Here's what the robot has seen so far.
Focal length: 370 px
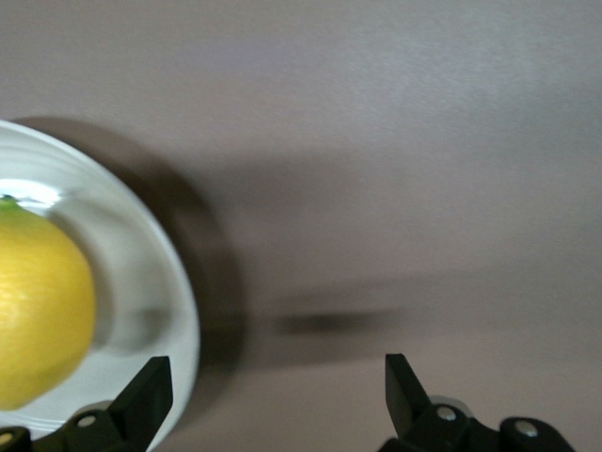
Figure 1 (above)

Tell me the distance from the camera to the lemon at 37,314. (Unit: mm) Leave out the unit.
146

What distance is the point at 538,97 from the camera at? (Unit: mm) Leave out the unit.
167

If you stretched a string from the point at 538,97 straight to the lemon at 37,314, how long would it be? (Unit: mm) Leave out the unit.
237

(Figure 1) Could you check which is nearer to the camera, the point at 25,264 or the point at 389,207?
point at 25,264

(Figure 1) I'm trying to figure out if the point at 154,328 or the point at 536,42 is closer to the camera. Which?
point at 536,42

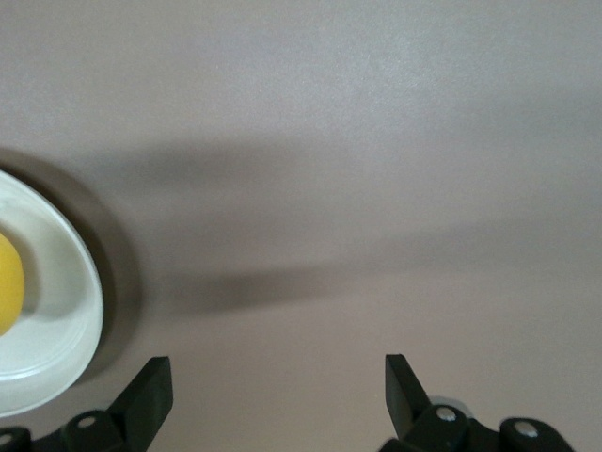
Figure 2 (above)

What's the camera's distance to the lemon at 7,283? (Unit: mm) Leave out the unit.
232

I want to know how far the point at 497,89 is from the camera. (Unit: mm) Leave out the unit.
251

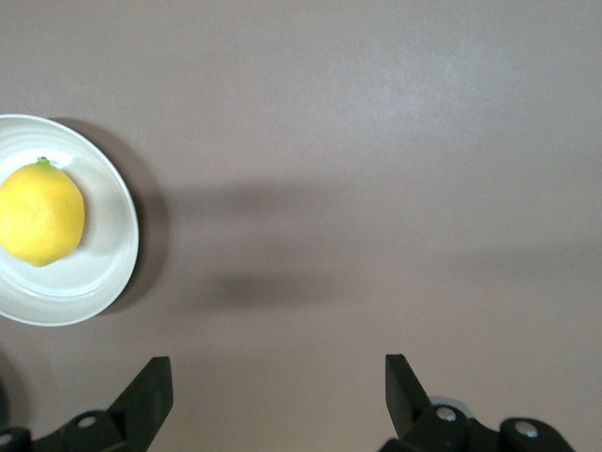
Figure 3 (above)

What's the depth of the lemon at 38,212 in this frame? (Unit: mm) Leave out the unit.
291

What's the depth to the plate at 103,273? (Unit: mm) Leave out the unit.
358

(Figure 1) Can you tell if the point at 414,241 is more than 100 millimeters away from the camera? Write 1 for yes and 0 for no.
1

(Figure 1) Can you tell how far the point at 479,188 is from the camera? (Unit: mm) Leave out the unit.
179

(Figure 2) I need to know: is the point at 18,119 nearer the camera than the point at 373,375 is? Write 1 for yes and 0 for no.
1

